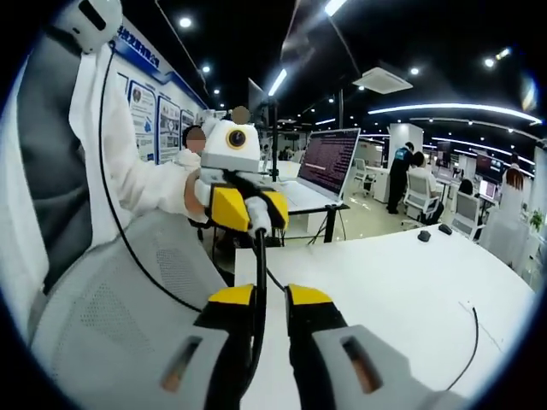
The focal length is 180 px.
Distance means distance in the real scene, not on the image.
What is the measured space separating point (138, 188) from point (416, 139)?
6776mm

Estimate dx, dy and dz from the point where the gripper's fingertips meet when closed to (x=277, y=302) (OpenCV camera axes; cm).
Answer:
(0.5, 14.8, 23.0)

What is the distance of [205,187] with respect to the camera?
0.166 meters

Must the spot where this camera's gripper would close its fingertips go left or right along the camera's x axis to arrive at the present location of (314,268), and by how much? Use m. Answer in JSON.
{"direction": "right", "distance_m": 0.110}

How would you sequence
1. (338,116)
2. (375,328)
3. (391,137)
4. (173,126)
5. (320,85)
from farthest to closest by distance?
1. (391,137)
2. (173,126)
3. (338,116)
4. (320,85)
5. (375,328)

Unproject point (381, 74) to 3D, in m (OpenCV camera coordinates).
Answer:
(1.761, -2.148, 1.938)

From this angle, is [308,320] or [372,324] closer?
[308,320]

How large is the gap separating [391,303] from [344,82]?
57.4cm

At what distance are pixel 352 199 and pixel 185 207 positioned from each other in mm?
4177

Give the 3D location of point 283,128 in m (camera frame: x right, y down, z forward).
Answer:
(0.282, -2.186, 4.716)

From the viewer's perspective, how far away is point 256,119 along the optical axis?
1.377 meters

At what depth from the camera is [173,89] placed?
2237 mm

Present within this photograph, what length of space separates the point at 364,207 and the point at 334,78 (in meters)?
3.444

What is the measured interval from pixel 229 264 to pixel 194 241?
132.8 cm

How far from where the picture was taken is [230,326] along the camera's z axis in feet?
0.200

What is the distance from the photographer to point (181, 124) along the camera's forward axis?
9.594ft

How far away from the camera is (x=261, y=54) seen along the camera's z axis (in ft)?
7.875

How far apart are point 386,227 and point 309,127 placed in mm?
3467

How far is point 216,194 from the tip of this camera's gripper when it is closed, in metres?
0.091

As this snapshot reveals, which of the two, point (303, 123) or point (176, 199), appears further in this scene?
point (303, 123)

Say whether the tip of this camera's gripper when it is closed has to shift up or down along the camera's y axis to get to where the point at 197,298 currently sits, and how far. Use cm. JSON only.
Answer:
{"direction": "down", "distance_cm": 9.7}

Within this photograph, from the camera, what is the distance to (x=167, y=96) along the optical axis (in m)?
2.082

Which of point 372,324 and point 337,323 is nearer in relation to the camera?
point 337,323

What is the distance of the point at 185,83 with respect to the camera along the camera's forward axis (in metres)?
2.640

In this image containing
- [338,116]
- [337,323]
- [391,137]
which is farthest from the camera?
[391,137]

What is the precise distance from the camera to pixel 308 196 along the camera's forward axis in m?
0.621

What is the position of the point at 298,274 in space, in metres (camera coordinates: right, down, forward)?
(0.067, 0.179, 0.450)
